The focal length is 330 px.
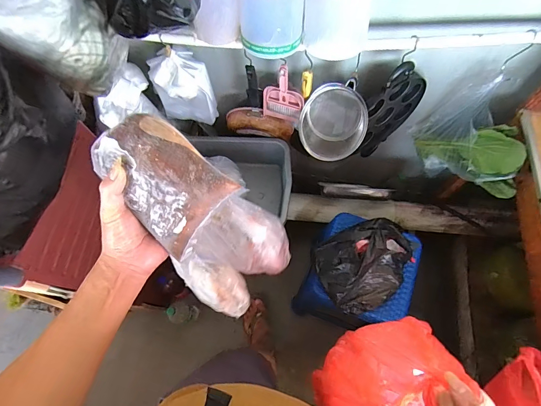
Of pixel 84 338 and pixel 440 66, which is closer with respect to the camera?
pixel 84 338

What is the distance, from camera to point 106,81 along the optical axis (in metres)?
0.48

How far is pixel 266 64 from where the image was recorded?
981 millimetres

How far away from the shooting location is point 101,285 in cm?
37.1

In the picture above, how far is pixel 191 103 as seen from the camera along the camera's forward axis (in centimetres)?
97.0

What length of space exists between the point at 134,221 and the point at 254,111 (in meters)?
0.72

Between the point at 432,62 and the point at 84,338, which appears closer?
the point at 84,338

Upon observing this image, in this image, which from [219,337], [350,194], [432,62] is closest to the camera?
[432,62]

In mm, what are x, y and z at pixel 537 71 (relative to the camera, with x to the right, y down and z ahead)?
(721, -354, 887)

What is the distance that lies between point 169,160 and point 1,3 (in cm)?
24.2

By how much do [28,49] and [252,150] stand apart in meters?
0.79

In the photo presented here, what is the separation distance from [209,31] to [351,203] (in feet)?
2.82

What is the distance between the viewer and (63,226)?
749 millimetres

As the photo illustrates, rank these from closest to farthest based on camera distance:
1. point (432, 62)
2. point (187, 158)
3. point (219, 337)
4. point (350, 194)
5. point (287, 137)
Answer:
1. point (187, 158)
2. point (432, 62)
3. point (287, 137)
4. point (350, 194)
5. point (219, 337)

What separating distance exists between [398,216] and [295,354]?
0.71 m

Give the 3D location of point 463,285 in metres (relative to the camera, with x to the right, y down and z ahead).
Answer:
(0.823, 0.351, 1.405)

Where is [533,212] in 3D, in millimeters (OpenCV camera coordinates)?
(659, 24, 823)

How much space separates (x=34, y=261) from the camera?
0.67 m

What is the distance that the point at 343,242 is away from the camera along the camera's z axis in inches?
36.52

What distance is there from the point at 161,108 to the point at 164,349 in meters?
1.02

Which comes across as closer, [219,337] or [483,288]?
[483,288]

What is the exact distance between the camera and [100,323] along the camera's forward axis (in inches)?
14.37

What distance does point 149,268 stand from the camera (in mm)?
400
